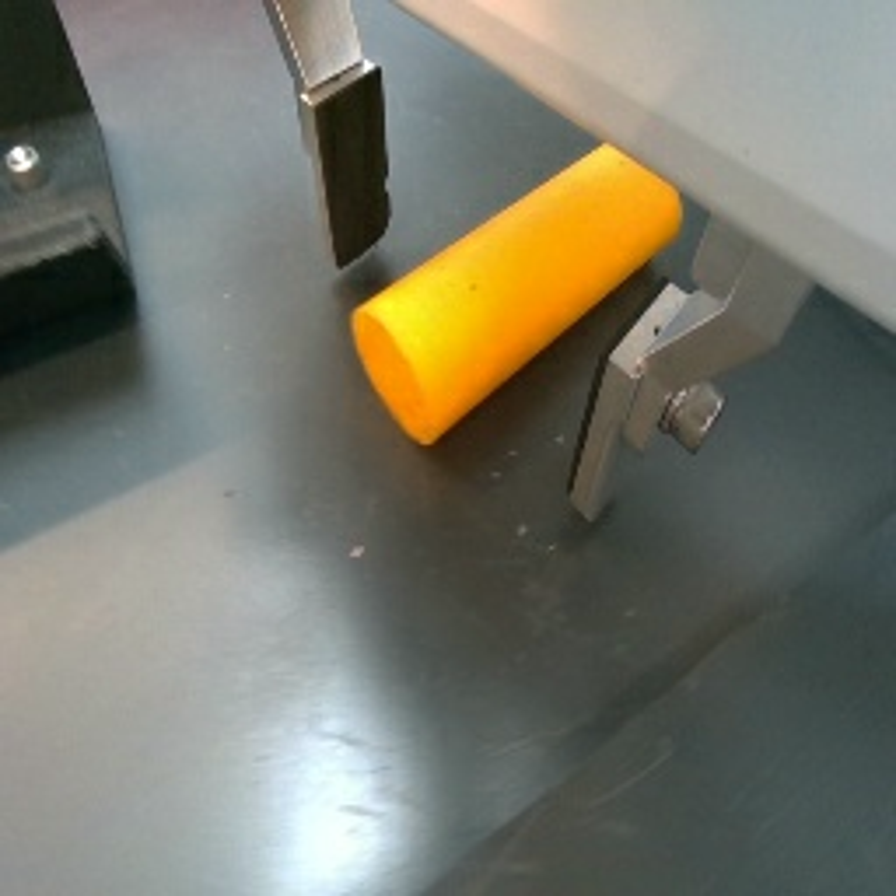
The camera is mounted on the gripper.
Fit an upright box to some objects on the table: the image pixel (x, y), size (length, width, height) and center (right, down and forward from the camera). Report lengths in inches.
1. orange cylinder: [449, 334]; [3.9, 1.2, 0.9]; [0.9, -1.4, 6.1] in

